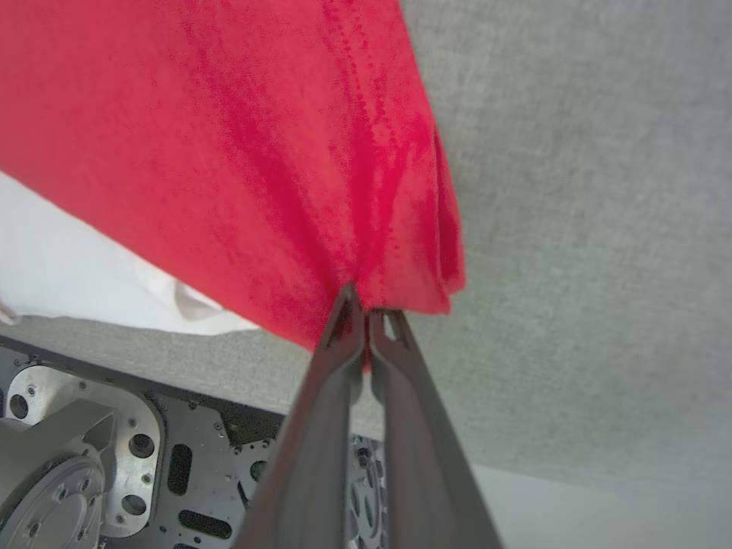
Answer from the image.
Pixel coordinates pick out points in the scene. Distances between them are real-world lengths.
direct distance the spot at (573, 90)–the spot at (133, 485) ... 46 cm
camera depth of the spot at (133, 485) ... 36 cm
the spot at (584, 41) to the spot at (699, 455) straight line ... 14 cm
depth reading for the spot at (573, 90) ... 10 cm
